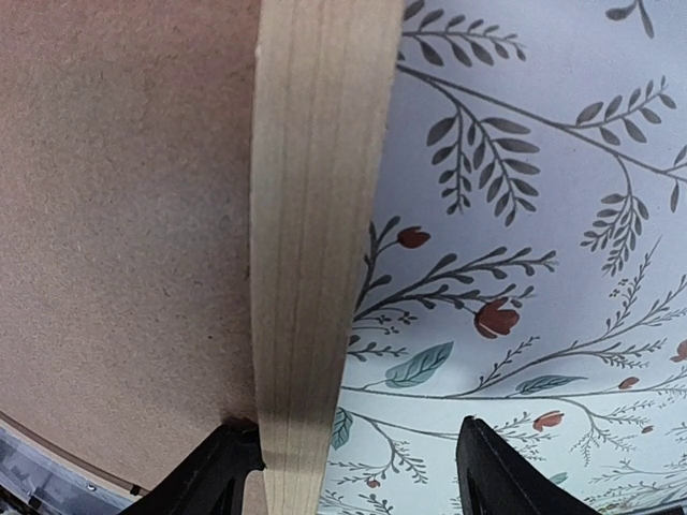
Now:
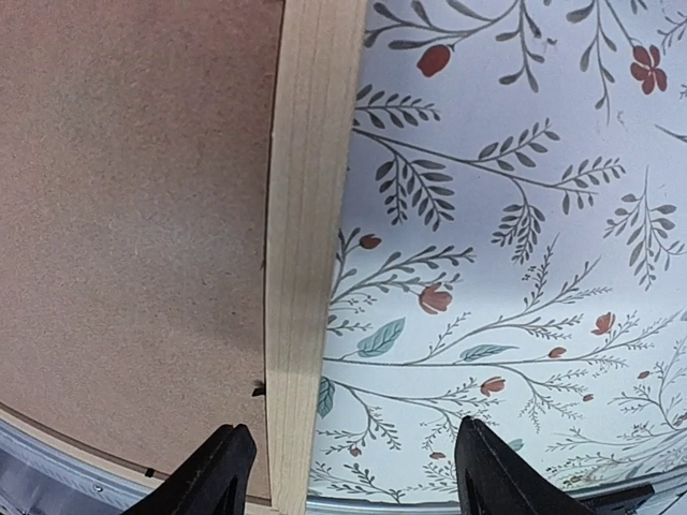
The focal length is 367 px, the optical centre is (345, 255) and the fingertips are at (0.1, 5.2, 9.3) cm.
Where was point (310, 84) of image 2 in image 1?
out of view
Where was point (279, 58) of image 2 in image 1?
out of view
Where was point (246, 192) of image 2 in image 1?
[218, 157]
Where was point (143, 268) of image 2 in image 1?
[89, 269]
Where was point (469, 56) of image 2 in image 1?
out of view
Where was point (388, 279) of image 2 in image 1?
[435, 291]
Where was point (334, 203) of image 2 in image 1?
[365, 175]
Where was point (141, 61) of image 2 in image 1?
out of view
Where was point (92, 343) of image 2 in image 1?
[52, 354]
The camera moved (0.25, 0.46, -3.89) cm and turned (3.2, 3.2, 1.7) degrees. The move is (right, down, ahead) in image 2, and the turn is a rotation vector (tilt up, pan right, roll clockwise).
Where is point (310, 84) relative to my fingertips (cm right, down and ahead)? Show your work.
Match in image 1: out of view, so can't triangulate
Depth: about 7.5 cm
Right of the camera: about -0.8 cm
Down from the camera: about -3.8 cm
From the fingertips = (right, down, depth) - fingertips = (-0.8, -3.8, 7.5) - (0.1, 5.2, 9.3) = (-0.9, -9.0, -1.8) cm
Would closing now pinch that exact spot? no
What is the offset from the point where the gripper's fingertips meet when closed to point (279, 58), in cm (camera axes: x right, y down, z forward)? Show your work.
Match in image 1: out of view, so can't triangulate
Depth: about 7.4 cm
Right of the camera: about -1.5 cm
Down from the camera: about -4.4 cm
From the fingertips = (right, down, depth) - fingertips = (-1.5, -4.4, 7.4) - (0.1, 5.2, 9.3) = (-1.6, -9.6, -1.9) cm
Would closing now pinch that exact spot? no
